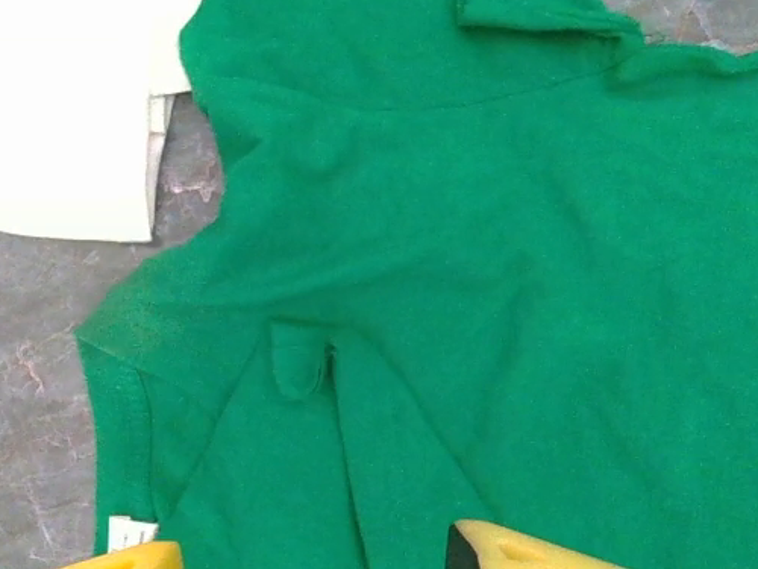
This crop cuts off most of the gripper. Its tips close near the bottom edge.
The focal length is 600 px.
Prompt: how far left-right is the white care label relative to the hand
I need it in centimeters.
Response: 7.8 cm left

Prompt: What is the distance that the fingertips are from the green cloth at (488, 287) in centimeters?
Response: about 17.7 cm

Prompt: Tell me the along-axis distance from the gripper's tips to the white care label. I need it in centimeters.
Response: about 11.9 cm

